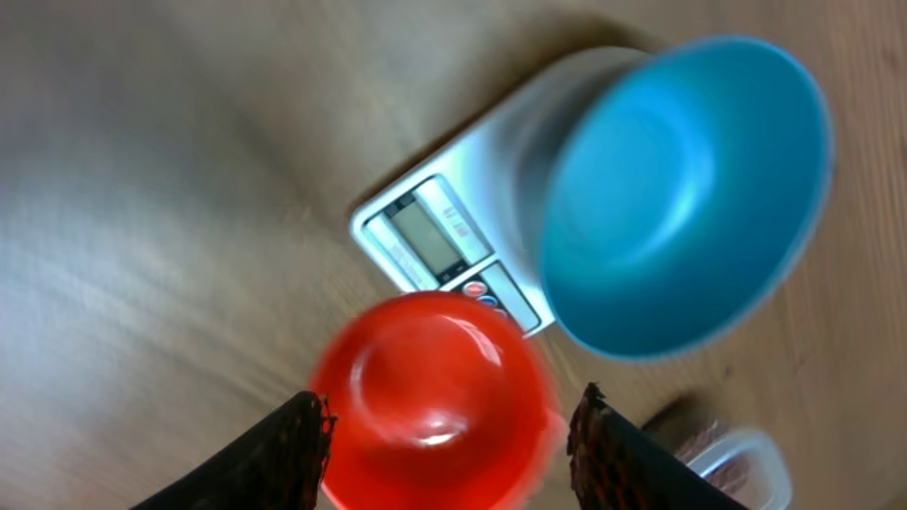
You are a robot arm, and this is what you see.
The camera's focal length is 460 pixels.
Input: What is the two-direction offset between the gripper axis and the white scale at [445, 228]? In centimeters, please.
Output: Left 0.6 centimeters; down 3.7 centimeters
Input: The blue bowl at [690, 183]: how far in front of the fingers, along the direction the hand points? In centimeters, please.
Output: 21.4 centimeters
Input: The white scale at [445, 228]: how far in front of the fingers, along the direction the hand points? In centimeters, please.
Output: 19.1 centimeters
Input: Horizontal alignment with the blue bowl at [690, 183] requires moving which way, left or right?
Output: Right
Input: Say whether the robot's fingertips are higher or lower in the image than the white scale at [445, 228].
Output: Lower
